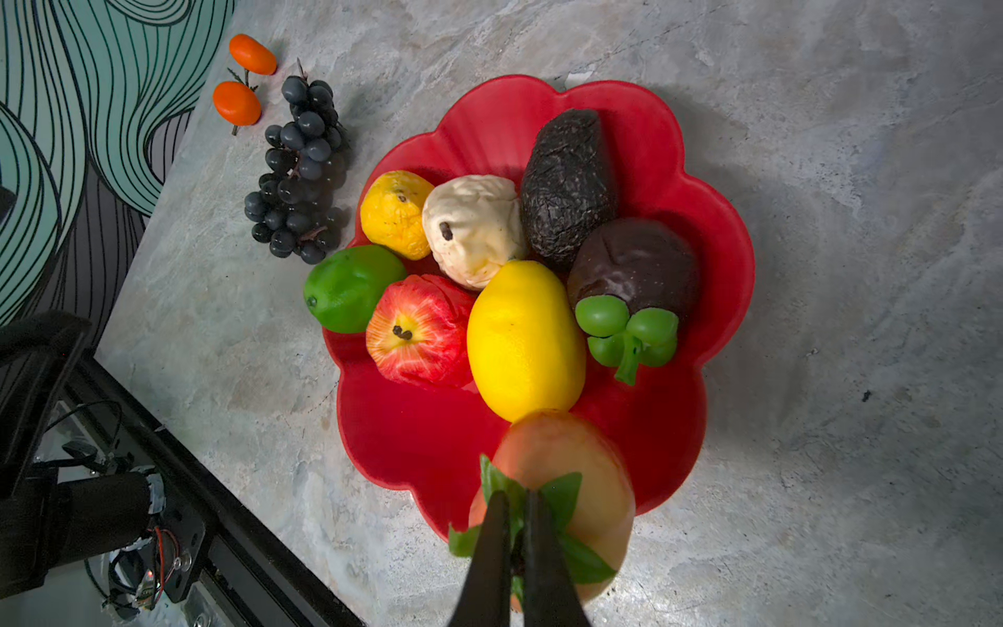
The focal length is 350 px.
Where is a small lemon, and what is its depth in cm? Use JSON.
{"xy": [394, 215], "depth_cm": 21.8}
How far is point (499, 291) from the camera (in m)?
0.184
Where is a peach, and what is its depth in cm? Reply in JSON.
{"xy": [554, 467], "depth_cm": 10.4}
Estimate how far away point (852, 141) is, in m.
0.193
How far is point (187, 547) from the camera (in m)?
0.307
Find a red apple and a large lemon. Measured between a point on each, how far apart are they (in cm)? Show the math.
Red apple: pixel (417, 332), depth ≈ 19.6 cm
Large lemon: pixel (523, 340), depth ≈ 17.6 cm
Offset in the image plane ≈ 5.8 cm
Depth offset = 19.6 − 17.6 = 2.0 cm
Total distance = √(offset in the image plane² + depth offset²) = √(5.8² + 2.0²) = 6.1 cm
